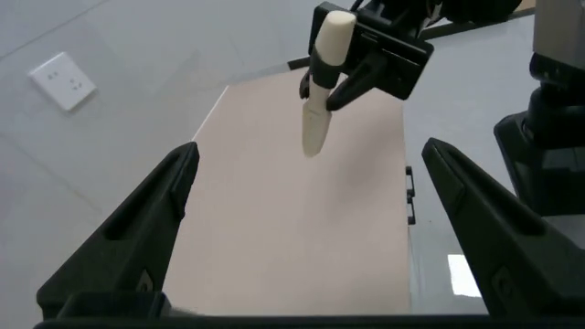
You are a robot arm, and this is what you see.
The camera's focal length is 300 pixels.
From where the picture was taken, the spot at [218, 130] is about 90 cm away.
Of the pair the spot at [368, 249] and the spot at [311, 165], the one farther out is the spot at [311, 165].
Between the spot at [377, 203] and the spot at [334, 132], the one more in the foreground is the spot at [377, 203].
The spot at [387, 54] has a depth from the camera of 29 cm.
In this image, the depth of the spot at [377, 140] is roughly 62 cm.
